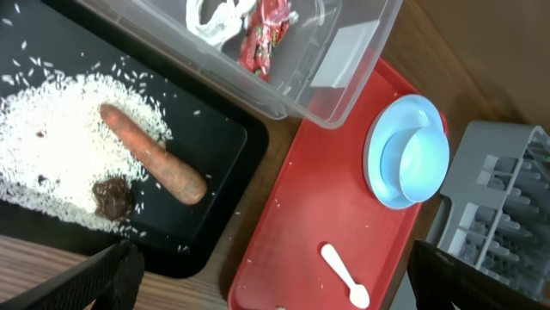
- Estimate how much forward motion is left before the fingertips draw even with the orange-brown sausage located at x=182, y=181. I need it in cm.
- about 16.6 cm
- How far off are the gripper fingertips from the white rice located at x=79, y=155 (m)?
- about 0.248 m
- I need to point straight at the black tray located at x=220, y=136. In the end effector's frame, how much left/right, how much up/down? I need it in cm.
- 6.3 cm left, 4.9 cm down
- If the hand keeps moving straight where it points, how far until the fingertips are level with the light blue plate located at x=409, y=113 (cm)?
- about 36.6 cm
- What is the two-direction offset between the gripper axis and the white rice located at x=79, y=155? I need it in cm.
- 18.4 cm left, 4.2 cm down
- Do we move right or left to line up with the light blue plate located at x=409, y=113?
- right
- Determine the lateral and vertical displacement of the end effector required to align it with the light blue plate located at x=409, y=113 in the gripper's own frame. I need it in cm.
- 21.8 cm right, 6.4 cm down
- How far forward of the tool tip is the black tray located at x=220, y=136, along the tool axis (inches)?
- about 8.9 in
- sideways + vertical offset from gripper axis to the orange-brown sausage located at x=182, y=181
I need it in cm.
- 9.2 cm left, 7.2 cm down
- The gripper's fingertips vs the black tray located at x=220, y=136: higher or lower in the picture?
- lower
